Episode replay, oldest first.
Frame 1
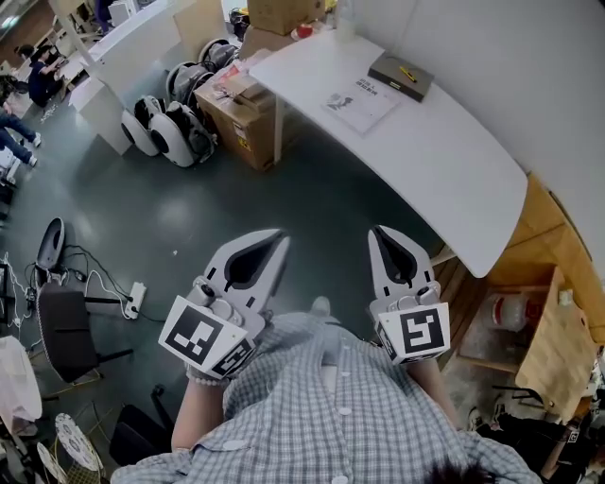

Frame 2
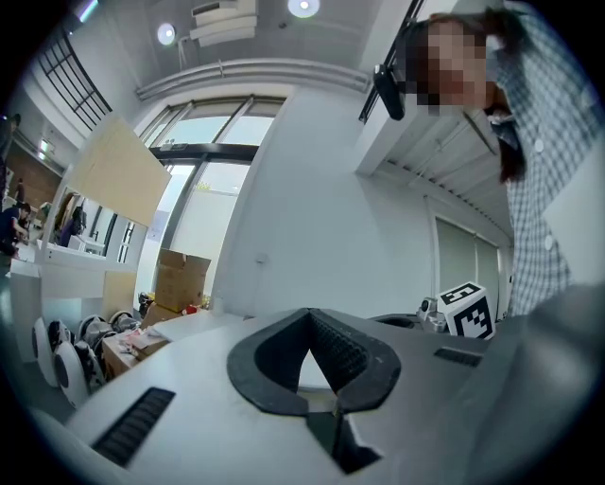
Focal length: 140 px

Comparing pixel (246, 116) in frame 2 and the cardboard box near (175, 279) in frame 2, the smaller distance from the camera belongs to the cardboard box near (175, 279) in frame 2.
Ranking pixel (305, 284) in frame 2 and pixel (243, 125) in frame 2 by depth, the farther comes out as pixel (243, 125) in frame 2.
